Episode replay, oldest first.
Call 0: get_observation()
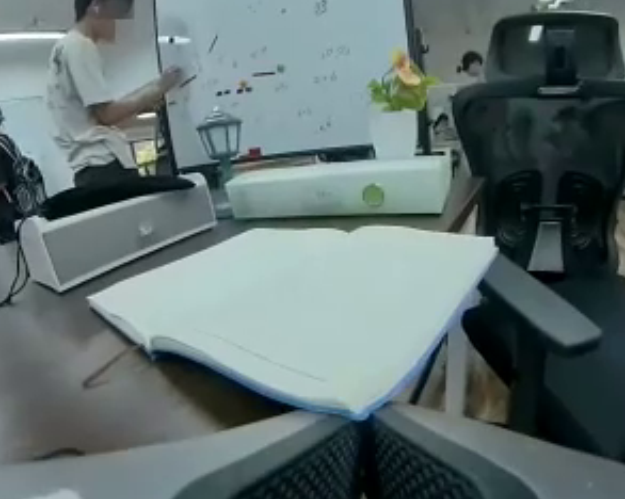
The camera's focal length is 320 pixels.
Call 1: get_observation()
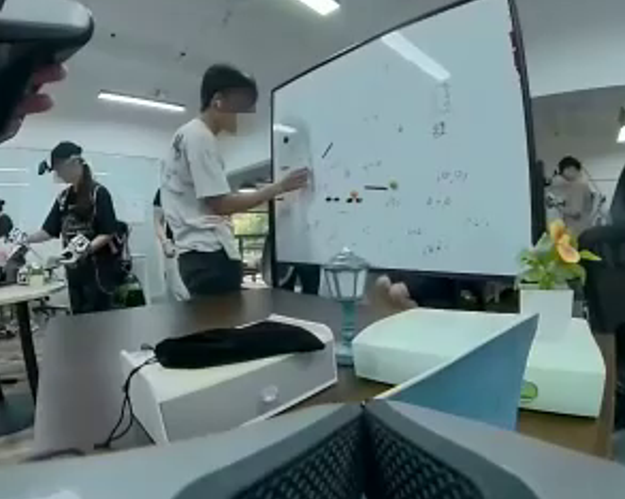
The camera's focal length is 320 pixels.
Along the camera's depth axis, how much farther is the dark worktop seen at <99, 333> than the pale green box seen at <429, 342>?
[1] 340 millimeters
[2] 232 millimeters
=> [1]
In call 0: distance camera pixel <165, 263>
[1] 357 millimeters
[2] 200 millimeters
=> [1]
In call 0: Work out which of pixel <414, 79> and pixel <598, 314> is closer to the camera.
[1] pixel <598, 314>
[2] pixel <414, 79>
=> [2]
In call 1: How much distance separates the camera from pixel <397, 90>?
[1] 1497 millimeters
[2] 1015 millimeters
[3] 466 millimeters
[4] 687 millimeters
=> [2]
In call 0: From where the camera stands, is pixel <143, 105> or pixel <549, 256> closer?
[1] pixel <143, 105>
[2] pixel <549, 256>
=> [2]
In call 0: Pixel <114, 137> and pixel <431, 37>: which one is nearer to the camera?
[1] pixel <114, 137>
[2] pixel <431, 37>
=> [1]
